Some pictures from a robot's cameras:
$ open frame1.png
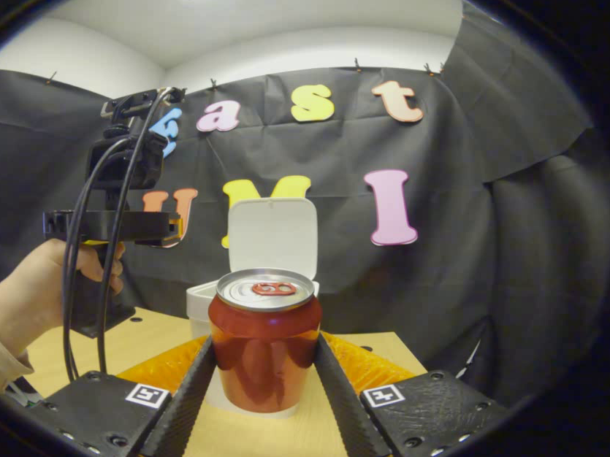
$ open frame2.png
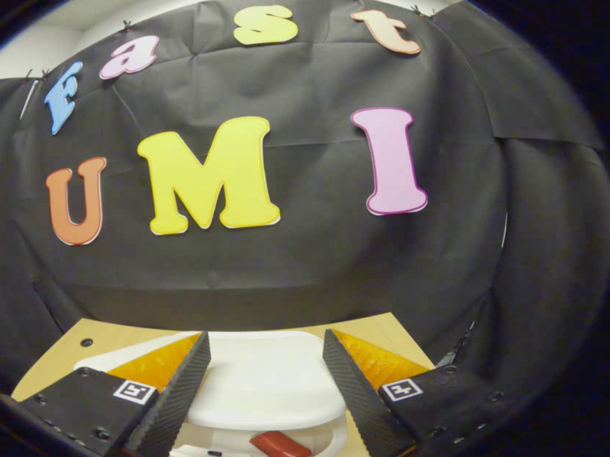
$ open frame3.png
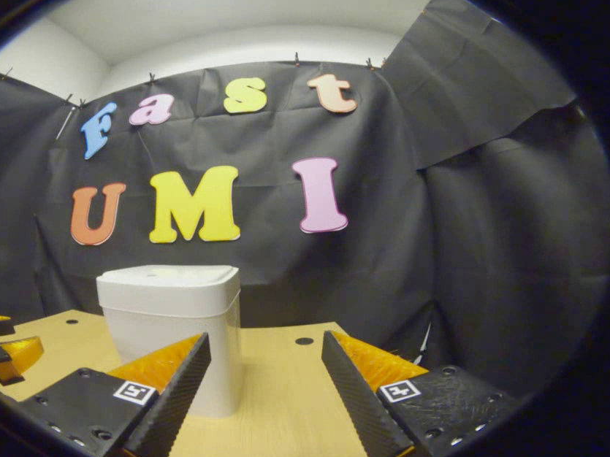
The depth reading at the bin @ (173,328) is 0.221 m.
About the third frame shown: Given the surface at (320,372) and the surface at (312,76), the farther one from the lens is the surface at (312,76).
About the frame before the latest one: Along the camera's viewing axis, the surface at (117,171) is 0.464 m out.
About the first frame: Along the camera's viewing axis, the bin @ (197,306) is 0.299 m out.
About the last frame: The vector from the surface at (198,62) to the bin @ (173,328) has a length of 1.469 m.
